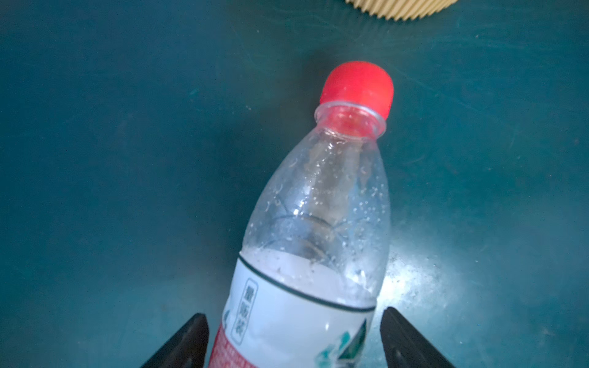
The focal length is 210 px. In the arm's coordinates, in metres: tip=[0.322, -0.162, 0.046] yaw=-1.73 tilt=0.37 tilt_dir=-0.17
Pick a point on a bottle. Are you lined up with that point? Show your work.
Bottle: at (309, 274)
Going straight down, the gripper lands at: (288, 284)
Error right in the image: about 0.007 m
Error up in the image: about 0.033 m
Image right, in the arm's axes = (cos(yaw), sin(yaw)) = (cos(-1.73), sin(-1.73)) = (-0.159, -0.987)
Image up, in the arm's axes = (-sin(yaw), cos(yaw)) = (0.987, -0.159)
Move = error right * image right + error up * image up = 0.007 * (-0.159, -0.987) + 0.033 * (0.987, -0.159) = (0.031, -0.012) m
Target = tip + move = (0.322, -0.162) + (0.031, -0.012) = (0.353, -0.174) m
Distance to move = sqrt(0.031^2 + (-0.012)^2) = 0.033 m
Lined up (within 0.02 m)? 0.033 >= 0.02, so no
